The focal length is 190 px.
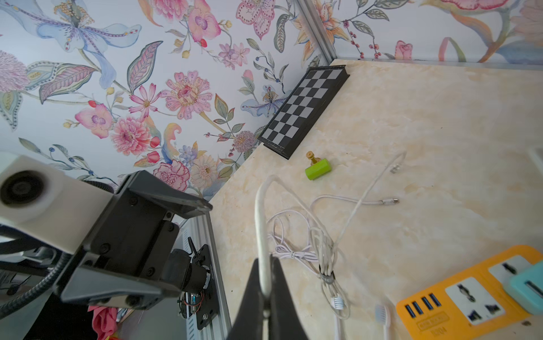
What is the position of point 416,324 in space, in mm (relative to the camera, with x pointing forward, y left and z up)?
(229, -182, -181)

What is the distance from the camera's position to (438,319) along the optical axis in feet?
0.723

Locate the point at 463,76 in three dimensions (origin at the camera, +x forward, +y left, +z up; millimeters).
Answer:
(371, -389, 158)

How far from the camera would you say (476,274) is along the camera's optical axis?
0.722ft

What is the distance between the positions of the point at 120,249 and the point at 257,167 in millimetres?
512

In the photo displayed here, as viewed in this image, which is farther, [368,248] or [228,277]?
[228,277]

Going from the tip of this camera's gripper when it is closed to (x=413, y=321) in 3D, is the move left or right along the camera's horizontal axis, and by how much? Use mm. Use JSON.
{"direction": "right", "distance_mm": 180}

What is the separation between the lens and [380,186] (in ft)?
1.200

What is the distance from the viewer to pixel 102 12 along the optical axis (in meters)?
0.463

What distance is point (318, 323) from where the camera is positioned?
318mm

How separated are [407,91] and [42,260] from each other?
0.626 m

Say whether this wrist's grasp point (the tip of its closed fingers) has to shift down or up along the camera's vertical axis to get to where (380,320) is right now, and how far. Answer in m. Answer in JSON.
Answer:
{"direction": "down", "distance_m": 0.160}

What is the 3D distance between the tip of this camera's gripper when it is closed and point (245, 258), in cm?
43.5

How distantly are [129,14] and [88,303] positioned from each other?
0.609 m

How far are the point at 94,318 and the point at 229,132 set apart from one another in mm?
784

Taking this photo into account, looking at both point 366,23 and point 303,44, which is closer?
point 366,23

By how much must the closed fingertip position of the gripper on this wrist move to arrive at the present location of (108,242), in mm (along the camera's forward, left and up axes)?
(56, 126, -9)

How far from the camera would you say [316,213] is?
16.77 inches

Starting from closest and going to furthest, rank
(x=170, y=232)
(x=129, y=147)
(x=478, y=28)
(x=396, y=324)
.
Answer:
(x=170, y=232) < (x=396, y=324) < (x=478, y=28) < (x=129, y=147)

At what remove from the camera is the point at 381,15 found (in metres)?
0.468

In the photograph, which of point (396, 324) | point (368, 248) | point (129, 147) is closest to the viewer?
point (396, 324)

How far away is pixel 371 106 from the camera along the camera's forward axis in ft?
1.568

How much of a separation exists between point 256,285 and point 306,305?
33.9cm

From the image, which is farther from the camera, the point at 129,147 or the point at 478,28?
the point at 129,147

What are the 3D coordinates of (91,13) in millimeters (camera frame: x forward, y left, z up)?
(457, 421, 336)

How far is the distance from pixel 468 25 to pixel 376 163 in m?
0.287

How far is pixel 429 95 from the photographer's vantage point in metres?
0.396
